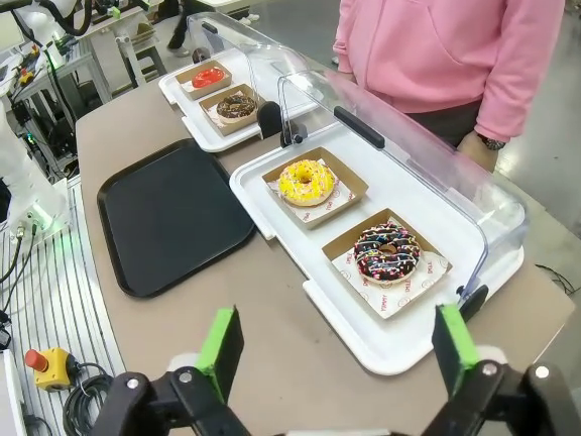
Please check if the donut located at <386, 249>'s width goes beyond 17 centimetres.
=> No.
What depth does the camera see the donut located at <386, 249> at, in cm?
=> The donut located at <386, 249> has a depth from the camera of 50.1 centimetres.
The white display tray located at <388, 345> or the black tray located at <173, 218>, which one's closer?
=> Looking at the black tray located at <173, 218> and the white display tray located at <388, 345>, what sits nearer the lens is the white display tray.
